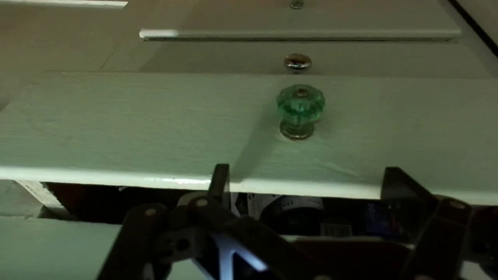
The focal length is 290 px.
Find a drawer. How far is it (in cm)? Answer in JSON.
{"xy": [208, 20], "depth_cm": 43.3}
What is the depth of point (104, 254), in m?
0.215
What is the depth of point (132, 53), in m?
0.398
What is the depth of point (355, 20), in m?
0.416
